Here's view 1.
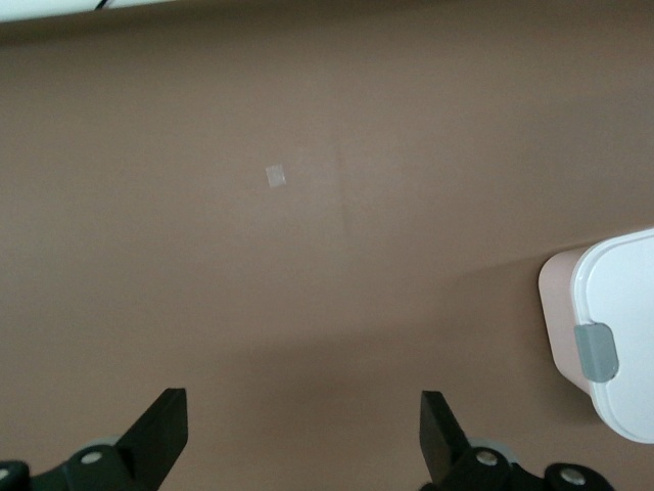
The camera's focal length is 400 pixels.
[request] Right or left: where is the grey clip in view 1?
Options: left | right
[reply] right
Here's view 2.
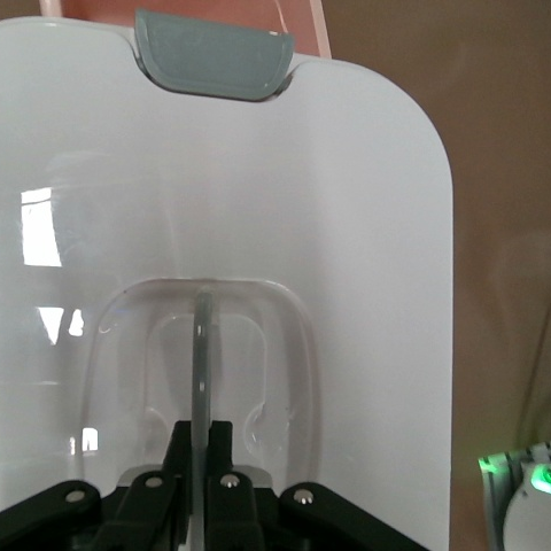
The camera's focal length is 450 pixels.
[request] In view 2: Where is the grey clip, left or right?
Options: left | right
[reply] left
